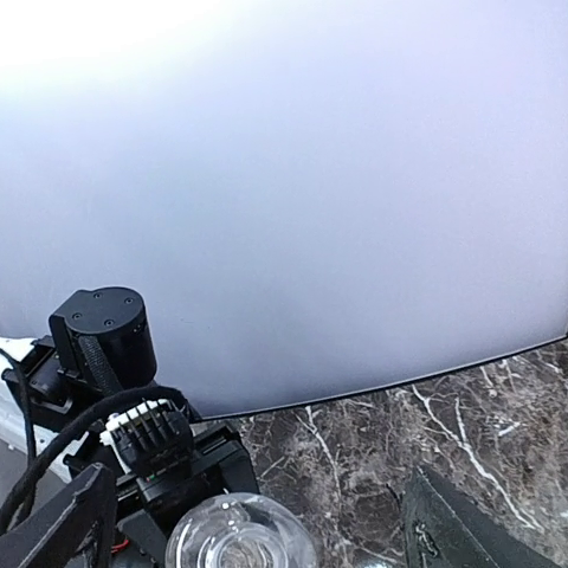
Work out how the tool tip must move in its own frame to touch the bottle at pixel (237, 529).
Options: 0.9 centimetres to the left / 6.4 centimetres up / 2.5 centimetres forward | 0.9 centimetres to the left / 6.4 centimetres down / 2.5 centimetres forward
0.9 centimetres to the left / 6.4 centimetres down / 2.5 centimetres forward
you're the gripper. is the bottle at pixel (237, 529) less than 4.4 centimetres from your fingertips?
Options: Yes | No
No
